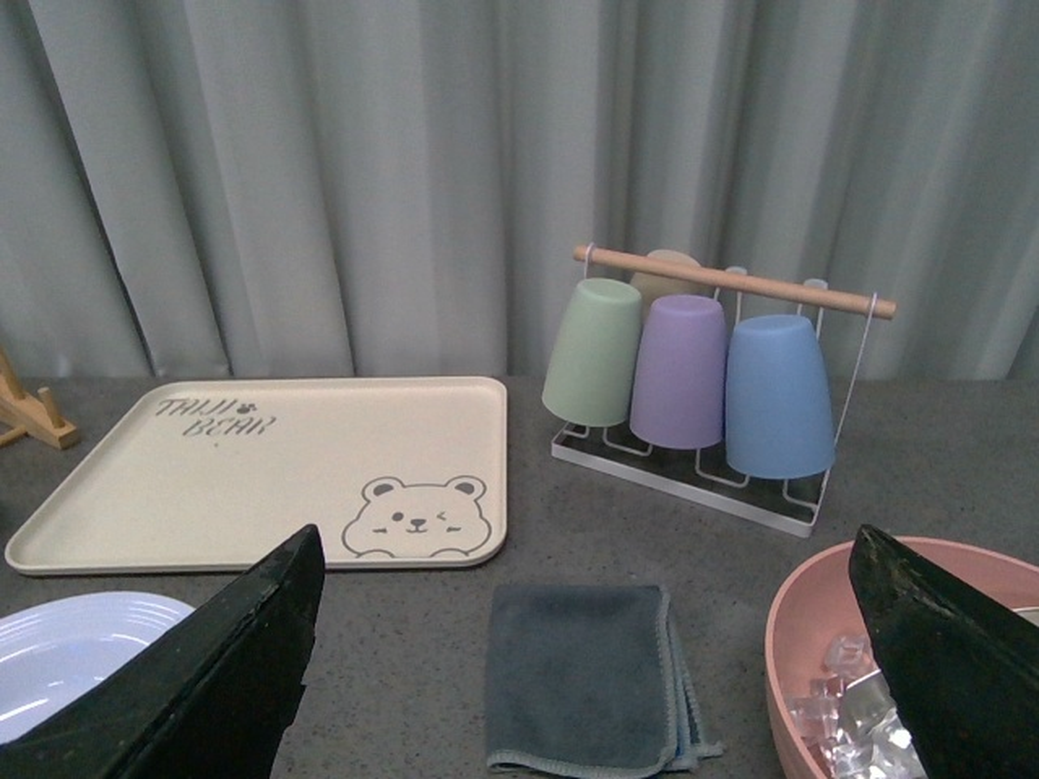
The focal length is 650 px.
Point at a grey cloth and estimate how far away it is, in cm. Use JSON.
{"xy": [588, 679], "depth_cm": 38.7}
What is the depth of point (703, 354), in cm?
48.3
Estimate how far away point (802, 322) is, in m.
0.457
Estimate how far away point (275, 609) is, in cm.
8.1
